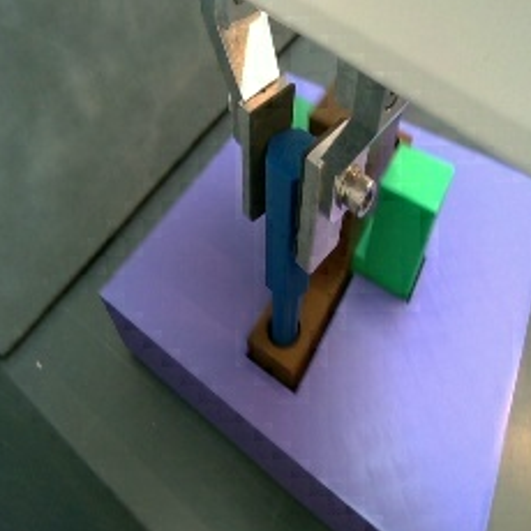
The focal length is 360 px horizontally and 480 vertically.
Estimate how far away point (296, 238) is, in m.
0.147
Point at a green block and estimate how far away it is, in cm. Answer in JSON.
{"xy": [391, 248], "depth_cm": 20.3}
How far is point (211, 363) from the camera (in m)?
0.205
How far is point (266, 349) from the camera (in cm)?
19.6
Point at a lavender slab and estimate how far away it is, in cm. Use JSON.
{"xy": [393, 435], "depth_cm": 18.2}
